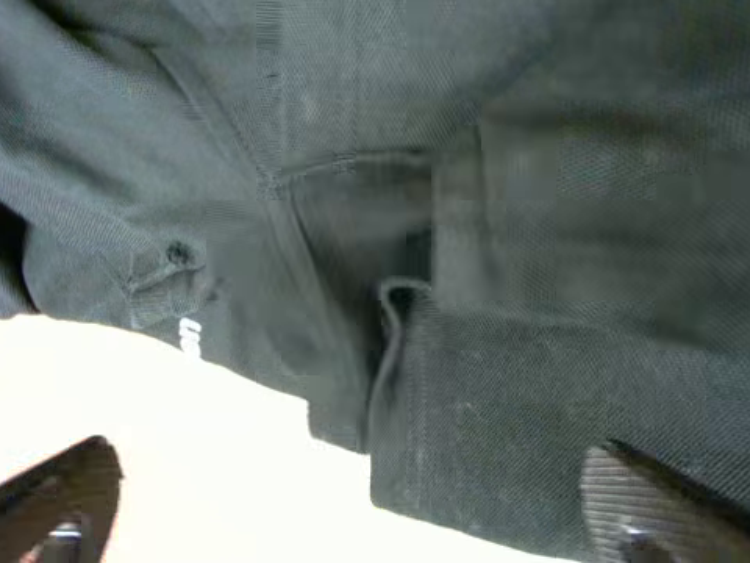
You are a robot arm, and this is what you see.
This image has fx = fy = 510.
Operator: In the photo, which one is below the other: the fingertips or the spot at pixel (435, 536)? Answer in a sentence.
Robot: The spot at pixel (435, 536) appears below the fingertips in the photo.
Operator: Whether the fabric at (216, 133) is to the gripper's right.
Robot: No.
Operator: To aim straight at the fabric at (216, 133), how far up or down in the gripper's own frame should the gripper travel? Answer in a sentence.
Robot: For the arm to point straight at the fabric at (216, 133), its up/down shift in the gripper's own frame is 4.9 cm up.
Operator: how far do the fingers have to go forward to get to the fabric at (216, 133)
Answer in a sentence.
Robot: In the gripper's forward direction, the gap from the tips to the fabric at (216, 133) measures 7.6 cm.
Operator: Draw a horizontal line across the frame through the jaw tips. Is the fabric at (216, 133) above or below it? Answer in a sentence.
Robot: The fabric at (216, 133) appears above the jaw tips in the frame.
